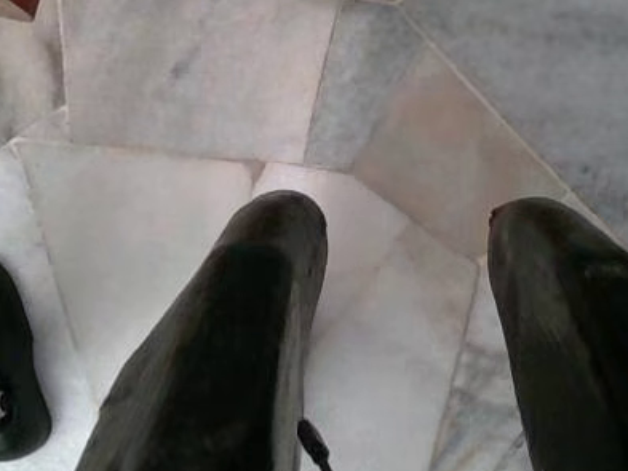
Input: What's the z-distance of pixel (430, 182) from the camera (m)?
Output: 0.633 m
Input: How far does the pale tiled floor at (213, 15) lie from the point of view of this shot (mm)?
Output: 632 mm
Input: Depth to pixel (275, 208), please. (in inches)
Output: 3.5 in
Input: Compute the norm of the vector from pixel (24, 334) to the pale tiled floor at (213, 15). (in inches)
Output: 14.2 in
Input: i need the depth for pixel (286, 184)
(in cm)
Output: 64.0 cm
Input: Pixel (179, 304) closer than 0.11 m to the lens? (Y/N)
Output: Y
